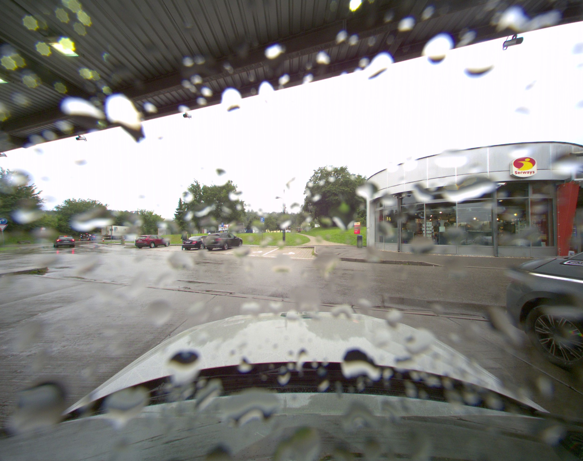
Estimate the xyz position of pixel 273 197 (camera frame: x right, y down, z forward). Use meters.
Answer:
(-2.23, -3.10, 21.99)

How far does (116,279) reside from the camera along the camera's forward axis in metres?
7.35

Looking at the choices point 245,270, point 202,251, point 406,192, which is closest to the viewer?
point 245,270

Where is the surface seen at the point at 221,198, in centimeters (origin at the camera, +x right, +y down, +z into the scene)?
(-1783, -733, 5271)

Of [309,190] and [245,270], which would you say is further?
[309,190]

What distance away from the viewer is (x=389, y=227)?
20.5 m

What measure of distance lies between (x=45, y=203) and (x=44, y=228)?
600cm

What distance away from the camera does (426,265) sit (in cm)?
916

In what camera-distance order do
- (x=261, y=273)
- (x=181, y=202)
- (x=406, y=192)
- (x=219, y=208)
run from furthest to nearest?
(x=219, y=208)
(x=181, y=202)
(x=406, y=192)
(x=261, y=273)

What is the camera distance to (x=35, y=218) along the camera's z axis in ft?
140

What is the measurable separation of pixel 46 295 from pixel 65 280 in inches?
92.5

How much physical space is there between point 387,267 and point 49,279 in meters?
12.2

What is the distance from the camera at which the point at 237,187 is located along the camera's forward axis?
55.8 meters

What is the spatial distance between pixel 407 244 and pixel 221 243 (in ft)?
49.6

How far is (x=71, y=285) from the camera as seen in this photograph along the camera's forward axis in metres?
6.45

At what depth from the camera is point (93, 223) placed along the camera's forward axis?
5624cm

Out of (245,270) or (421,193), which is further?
(421,193)

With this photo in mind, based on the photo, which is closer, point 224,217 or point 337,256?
point 337,256

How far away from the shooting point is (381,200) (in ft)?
51.6

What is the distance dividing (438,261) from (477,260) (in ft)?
5.85

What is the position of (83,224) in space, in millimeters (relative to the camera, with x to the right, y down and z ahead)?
(-54474, -1084, 55938)

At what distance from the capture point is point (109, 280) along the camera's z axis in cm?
730

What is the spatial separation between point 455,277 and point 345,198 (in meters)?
36.0
